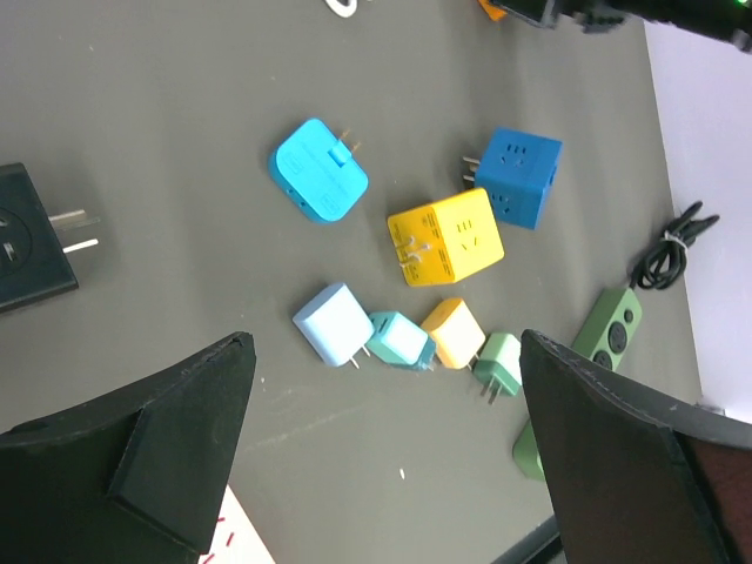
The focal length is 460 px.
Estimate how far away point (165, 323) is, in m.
0.277
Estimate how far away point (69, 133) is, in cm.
25.5
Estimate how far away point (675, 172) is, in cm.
70.7
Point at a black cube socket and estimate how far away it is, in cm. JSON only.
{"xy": [35, 267], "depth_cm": 19.5}
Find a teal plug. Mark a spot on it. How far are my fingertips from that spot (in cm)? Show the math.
Where the fingertips would meet: pixel (384, 342), depth ≈ 14.9 cm
Teal plug: pixel (497, 367), depth ≈ 40.3 cm
Forward = object depth - fingertip depth = 40.3 - 14.9 = 25.4 cm
Right of the fingertips ≈ 10.1 cm
Down from the fingertips ≈ 5.5 cm
Distance = √(forward² + right² + down²) = √(25.4² + 10.1² + 5.5²) = 27.9 cm
